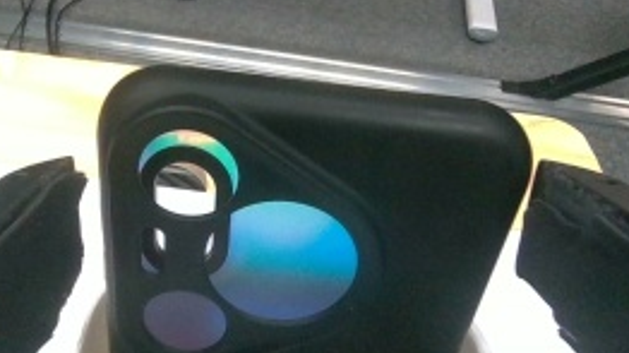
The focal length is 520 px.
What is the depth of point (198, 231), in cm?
8.3
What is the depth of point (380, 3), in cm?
135.9
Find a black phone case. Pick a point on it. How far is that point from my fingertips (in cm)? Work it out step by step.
Where the fingertips would meet: at (287, 196), depth: about 11.2 cm
Black phone case: at (315, 267), depth: about 8.8 cm
Forward = object depth - fingertip depth = 8.8 - 11.2 = -2.4 cm
Right of the fingertips: about 0.3 cm
Down from the fingertips: about 1.0 cm
Distance = sqrt(forward^2 + right^2 + down^2) = sqrt((-2.4)^2 + 0.3^2 + 1.0^2) = 2.6 cm
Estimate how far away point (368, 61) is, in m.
1.24
